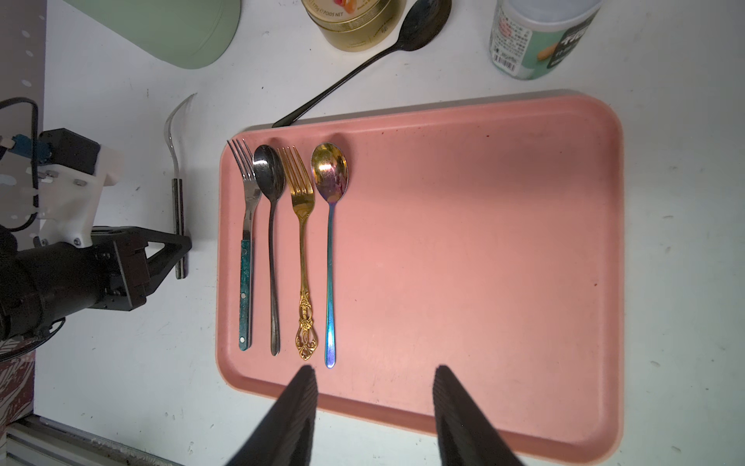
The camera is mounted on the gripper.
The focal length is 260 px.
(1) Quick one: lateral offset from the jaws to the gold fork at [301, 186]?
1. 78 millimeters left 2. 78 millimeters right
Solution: 1
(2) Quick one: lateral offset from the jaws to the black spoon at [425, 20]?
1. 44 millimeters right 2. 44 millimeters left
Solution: 1
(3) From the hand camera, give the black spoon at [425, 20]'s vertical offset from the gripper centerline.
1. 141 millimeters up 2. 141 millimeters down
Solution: 1
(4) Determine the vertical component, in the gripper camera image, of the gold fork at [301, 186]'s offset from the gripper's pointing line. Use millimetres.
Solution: 3 millimeters up
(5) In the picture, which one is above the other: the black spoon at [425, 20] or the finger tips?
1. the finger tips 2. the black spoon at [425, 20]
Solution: 2
